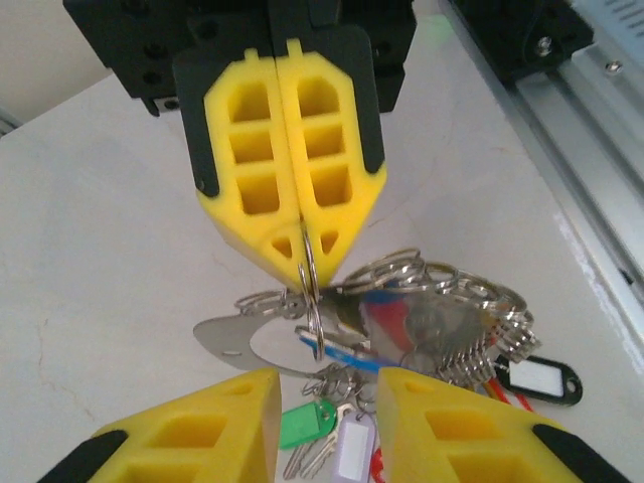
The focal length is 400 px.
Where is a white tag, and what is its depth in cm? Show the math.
Position in the image: (352, 448)
Edge pixels: (336, 445), (373, 450)
Size in pixels = sqrt((373 - 336)^2 + (450 - 445)^2) = 37 px
Real size ≈ 2.3 cm
Depth = focal length * real size / size in pixels = 400 * 2.3 / 37 = 24.9 cm
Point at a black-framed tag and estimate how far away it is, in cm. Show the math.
Position in the image: (543, 380)
Edge pixels: (534, 399), (544, 359)
Size in pixels = sqrt((544 - 534)^2 + (399 - 359)^2) = 41 px
Real size ≈ 2.2 cm
Depth = focal length * real size / size in pixels = 400 * 2.2 / 41 = 21.5 cm
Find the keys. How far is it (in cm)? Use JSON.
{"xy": [332, 443], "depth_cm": 24.4}
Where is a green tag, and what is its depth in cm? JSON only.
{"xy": [305, 423], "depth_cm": 25.0}
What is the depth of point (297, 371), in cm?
26.7
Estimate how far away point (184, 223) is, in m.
0.388
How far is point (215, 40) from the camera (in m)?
0.103
